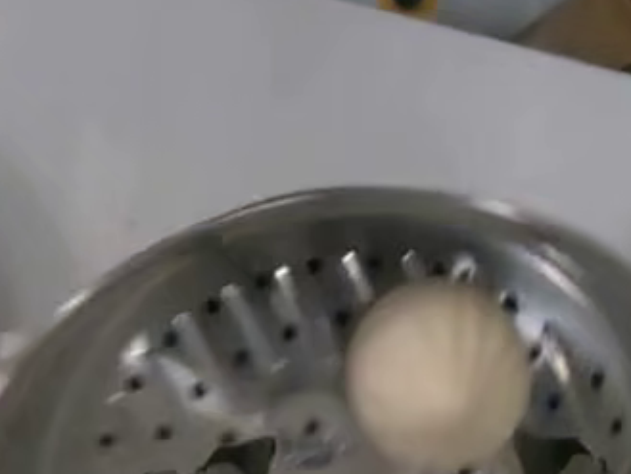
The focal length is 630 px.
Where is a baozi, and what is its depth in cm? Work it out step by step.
Pixel: (424, 375)
Opposite edges: (346, 378), (530, 378)
Size in pixels = 530 - 346 = 184 px
Real size: about 7.2 cm
Distance = focal length * real size / size in pixels = 630 * 7.2 / 184 = 24.7 cm
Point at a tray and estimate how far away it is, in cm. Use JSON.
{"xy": [175, 400], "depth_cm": 27.0}
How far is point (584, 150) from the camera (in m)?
0.417
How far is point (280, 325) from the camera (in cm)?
26.9
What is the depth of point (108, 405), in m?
0.267
